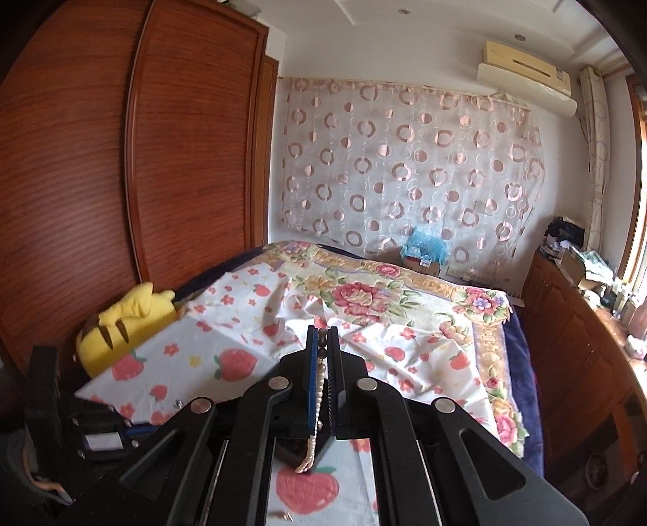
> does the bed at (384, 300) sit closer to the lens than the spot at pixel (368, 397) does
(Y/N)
N
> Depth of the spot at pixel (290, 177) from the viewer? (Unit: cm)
About 218.4 cm.
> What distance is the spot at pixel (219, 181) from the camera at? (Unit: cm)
I'd say 108.7 cm.
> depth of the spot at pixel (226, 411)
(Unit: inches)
The camera is 2.7 in from the spot at pixel (226, 411).
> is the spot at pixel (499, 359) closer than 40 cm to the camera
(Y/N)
N
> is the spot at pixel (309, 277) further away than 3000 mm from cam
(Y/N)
N
